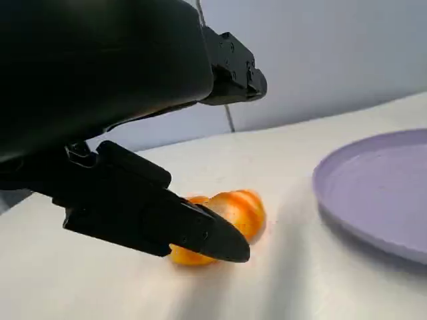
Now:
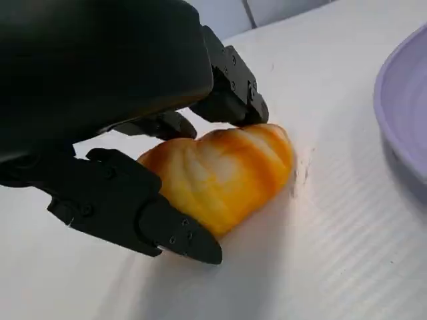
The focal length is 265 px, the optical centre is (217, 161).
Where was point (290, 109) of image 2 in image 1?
[263, 187]
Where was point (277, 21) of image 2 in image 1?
[249, 129]
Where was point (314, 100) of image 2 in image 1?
[278, 183]
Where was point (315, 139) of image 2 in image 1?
[281, 205]
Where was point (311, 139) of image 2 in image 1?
[278, 205]
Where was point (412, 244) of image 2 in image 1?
[333, 254]
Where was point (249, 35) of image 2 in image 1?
[229, 136]
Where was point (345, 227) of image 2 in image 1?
[300, 249]
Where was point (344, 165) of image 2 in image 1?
[298, 219]
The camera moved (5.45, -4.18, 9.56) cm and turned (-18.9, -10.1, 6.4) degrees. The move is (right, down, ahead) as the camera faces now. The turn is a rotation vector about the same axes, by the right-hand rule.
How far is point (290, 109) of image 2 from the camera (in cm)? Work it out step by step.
In image 1: (263, 187)
Lens distortion: small
With the camera's turn undone = (263, 187) rotated by (18.9, 10.1, -6.4) degrees = (313, 89)
Shift in x = 313 - 290 = 23 px
Pixels from centre = 313 - 217 = 96 px
Depth = (focal length · move right - pixels from centre · move ahead) / shift = (265 · 5.45 - 96 · 9.56) / 23 = (1444.25 - 917.76) / 23 = 526.49 / 23 = 22.9 cm
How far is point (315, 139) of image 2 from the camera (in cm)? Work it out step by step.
In image 1: (281, 205)
Lens distortion: small
With the camera's turn undone = (281, 205) rotated by (18.9, 10.1, -6.4) degrees = (334, 106)
Shift in y = 106 - 139 = -33 px
Pixels from centre = 106 - 161 = -55 px
Depth = (focal length · move down - pixels from centre · move ahead) / shift = (265 · (-4.18) - (-55) · 9.56) / (-33) = (-1107.7 - (-525.8)) / (-33) = -581.9 / (-33) = 17.6 cm
